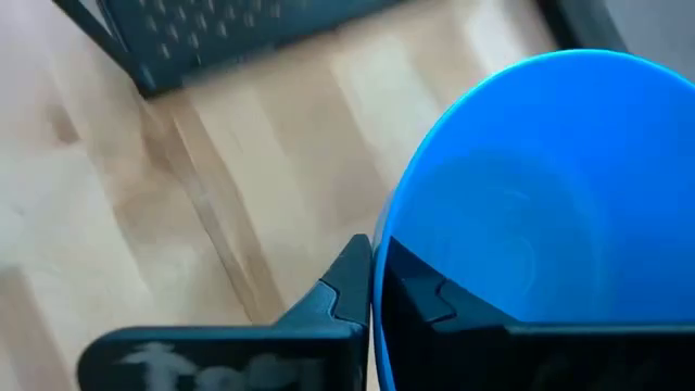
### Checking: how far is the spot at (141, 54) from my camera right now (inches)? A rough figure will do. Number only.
7

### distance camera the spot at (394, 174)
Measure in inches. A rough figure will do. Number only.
8

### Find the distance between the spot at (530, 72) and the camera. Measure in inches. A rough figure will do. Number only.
4

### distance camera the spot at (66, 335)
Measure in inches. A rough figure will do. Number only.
6

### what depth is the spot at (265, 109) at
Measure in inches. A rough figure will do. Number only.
7

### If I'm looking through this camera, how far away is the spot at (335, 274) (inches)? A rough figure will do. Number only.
3

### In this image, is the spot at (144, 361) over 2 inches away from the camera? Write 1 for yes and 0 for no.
0

